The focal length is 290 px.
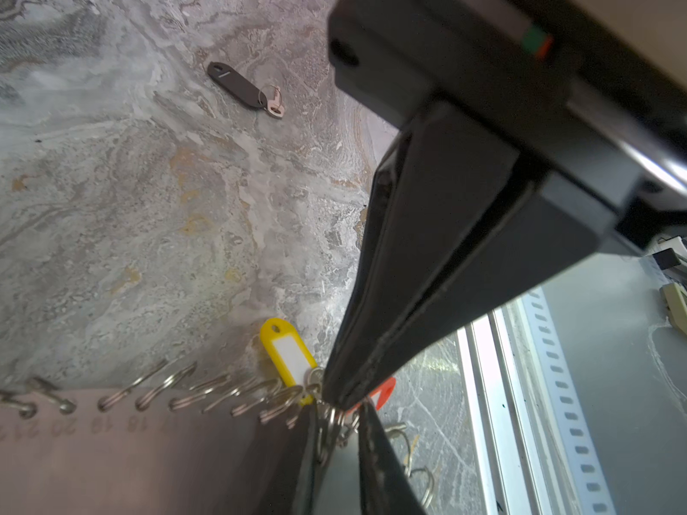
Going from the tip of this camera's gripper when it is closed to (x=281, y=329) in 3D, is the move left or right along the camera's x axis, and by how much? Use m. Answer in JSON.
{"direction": "left", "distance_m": 0.030}

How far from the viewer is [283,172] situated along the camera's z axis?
206mm

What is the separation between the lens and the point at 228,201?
176 millimetres

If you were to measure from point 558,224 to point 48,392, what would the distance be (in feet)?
0.551

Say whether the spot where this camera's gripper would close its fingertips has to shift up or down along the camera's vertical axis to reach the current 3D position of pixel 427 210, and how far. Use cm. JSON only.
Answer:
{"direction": "up", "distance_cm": 5.9}

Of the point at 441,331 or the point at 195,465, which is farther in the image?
the point at 195,465

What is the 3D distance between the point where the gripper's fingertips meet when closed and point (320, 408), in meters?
0.011

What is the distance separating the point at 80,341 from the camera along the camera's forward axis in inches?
4.63

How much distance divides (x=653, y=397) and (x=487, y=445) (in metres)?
0.258

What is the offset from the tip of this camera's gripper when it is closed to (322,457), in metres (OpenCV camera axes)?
(-0.005, 0.013, 0.003)

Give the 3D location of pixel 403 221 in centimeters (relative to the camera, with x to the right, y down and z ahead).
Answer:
(1.3, -0.7, 6.4)

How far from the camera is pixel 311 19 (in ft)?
1.044

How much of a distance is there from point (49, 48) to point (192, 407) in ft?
0.681

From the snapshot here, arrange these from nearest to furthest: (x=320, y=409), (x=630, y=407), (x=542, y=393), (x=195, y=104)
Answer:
(x=320, y=409)
(x=195, y=104)
(x=542, y=393)
(x=630, y=407)

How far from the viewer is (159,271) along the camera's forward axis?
142mm

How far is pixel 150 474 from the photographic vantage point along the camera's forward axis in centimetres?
10.8

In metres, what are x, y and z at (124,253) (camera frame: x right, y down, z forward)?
(-0.106, -0.002, 0.138)

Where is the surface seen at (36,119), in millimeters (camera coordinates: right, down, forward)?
(-158, -67, 144)

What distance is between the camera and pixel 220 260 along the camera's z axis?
0.520ft

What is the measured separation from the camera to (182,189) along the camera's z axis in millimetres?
166

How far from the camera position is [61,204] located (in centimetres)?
13.4

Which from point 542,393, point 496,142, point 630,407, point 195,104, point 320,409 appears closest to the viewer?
point 496,142

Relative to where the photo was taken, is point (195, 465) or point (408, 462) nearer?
point (195, 465)

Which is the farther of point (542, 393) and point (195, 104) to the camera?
point (542, 393)

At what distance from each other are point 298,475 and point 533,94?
0.089 m

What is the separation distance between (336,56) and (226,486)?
0.147 metres
